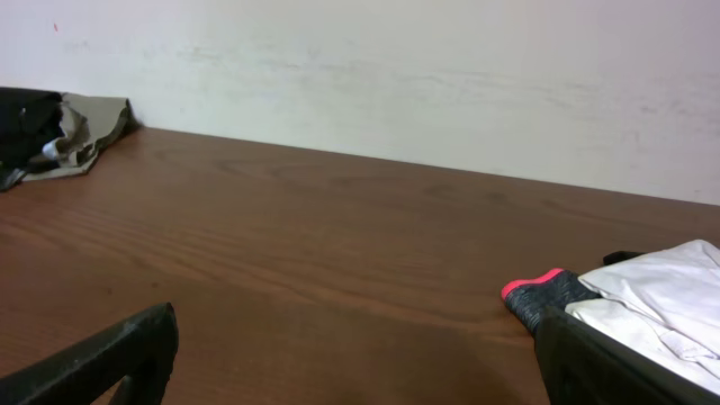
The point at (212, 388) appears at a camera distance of 10.1 in.
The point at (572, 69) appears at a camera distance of 19.0 in.
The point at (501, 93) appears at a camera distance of 20.4 in.
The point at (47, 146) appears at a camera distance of 19.0 in.
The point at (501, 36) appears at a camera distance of 19.1 in.
